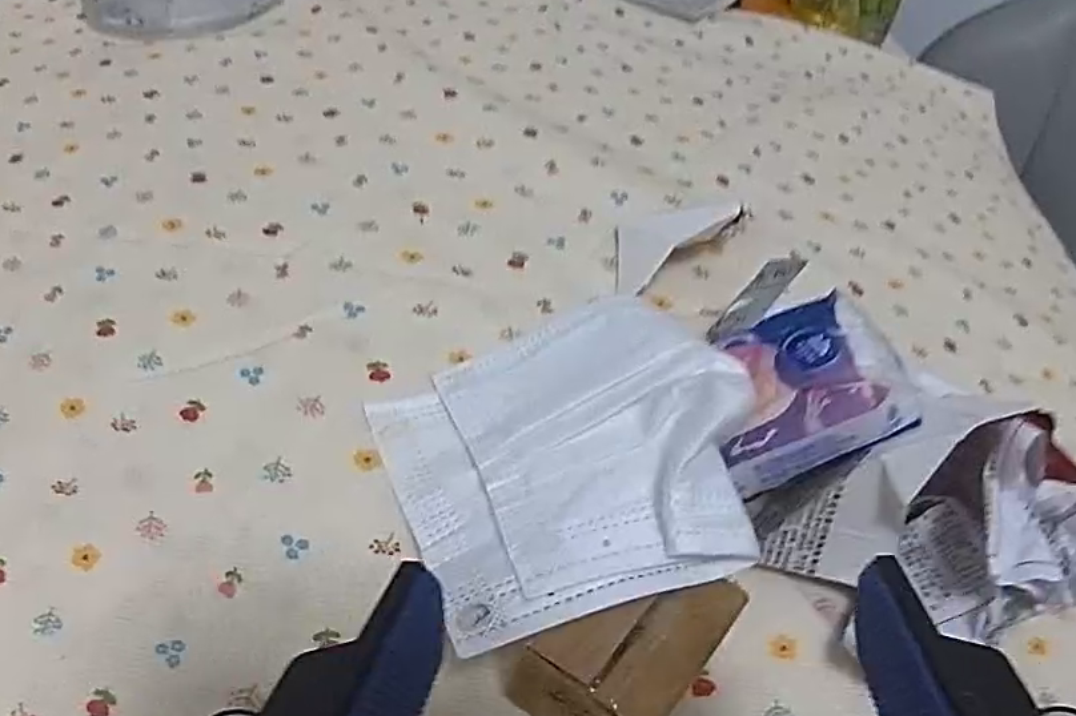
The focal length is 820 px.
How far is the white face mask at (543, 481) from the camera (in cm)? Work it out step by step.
Physical size ≈ 9.0 cm
Edge pixels: (411, 529), (752, 406)
Apparent size = √((752 - 411)² + (529 - 406)²) = 363 px
Depth = focal length × physical size / apparent size = 820 × 9.0 / 363 = 20.3 cm
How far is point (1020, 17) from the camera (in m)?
0.623
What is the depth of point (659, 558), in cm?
17.3
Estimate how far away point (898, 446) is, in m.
0.193
